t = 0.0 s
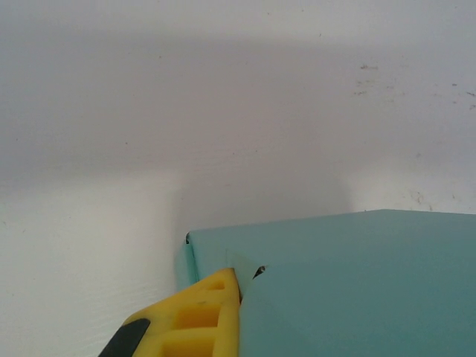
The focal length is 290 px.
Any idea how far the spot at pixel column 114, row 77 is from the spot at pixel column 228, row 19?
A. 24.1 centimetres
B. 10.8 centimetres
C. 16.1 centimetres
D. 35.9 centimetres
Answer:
B. 10.8 centimetres
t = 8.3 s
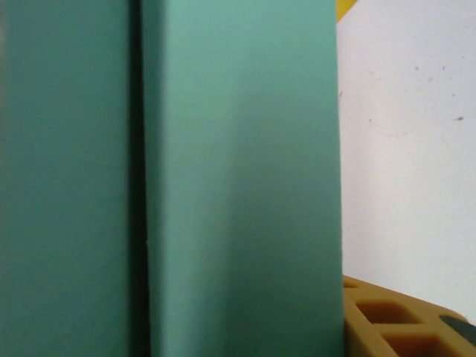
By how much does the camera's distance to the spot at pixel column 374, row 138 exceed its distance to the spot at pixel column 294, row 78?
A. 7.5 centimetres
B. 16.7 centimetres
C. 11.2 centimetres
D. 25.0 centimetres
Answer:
B. 16.7 centimetres
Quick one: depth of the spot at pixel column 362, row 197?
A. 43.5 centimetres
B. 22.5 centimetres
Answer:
B. 22.5 centimetres
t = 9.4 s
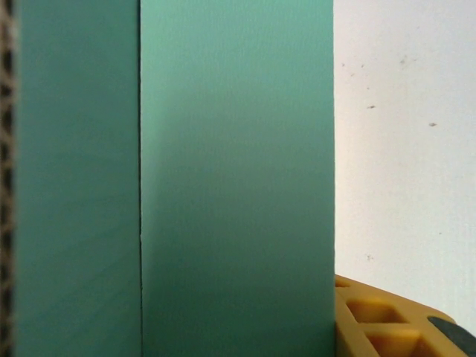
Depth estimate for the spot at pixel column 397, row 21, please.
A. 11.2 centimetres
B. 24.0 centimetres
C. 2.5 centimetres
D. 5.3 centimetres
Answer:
B. 24.0 centimetres
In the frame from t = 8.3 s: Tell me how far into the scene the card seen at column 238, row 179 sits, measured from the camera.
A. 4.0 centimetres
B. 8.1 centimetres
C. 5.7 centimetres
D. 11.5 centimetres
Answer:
C. 5.7 centimetres
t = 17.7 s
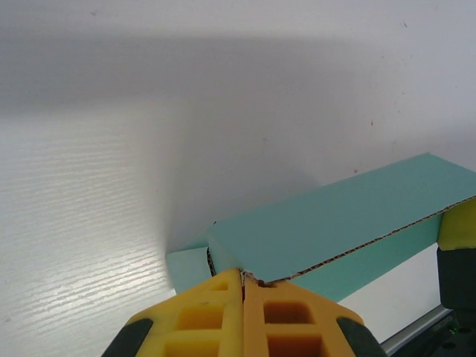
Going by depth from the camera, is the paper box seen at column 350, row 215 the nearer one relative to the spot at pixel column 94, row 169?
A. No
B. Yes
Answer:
B. Yes
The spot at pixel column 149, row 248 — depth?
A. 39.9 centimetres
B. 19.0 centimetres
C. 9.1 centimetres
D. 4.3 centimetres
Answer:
B. 19.0 centimetres
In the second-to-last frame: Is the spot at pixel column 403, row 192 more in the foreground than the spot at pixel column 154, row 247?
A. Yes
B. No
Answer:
B. No
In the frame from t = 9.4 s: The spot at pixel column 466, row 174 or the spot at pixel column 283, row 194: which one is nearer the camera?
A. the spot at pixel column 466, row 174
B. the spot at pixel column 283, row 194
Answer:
B. the spot at pixel column 283, row 194
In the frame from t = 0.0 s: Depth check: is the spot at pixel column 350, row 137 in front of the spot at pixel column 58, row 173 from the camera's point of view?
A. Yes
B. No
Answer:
B. No
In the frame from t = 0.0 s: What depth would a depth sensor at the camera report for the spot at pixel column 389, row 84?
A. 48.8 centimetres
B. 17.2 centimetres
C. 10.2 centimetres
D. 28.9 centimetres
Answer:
D. 28.9 centimetres
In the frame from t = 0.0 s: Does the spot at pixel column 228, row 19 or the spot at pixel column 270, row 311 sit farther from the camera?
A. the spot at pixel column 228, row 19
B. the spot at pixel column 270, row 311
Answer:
A. the spot at pixel column 228, row 19
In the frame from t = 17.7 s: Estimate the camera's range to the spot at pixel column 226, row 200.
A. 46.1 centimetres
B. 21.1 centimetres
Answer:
B. 21.1 centimetres
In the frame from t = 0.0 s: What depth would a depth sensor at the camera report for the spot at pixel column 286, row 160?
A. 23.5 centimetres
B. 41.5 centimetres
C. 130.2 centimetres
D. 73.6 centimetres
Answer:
A. 23.5 centimetres
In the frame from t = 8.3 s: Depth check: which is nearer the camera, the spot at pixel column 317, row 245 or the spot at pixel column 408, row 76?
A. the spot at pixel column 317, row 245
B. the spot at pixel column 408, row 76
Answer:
A. the spot at pixel column 317, row 245
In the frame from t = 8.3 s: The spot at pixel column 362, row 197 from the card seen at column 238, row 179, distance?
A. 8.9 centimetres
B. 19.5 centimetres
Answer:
B. 19.5 centimetres
